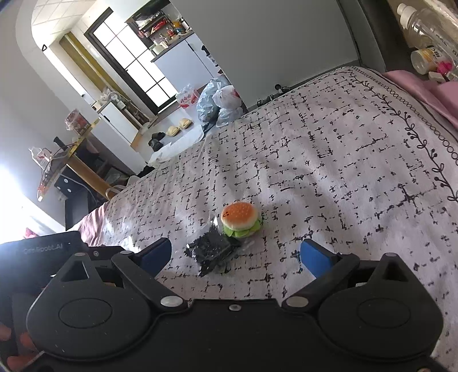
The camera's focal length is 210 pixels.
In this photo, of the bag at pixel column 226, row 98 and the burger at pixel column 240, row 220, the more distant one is the bag.
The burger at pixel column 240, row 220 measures 4.8 cm across.
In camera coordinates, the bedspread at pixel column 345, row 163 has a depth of 25.7 cm.
